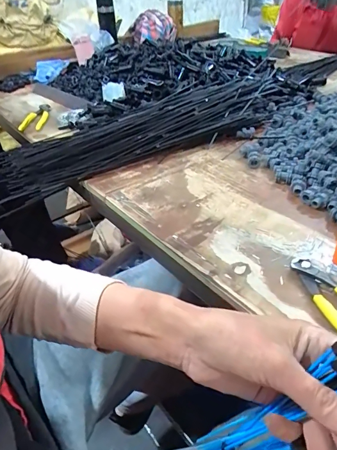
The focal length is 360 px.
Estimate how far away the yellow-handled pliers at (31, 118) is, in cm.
93.3
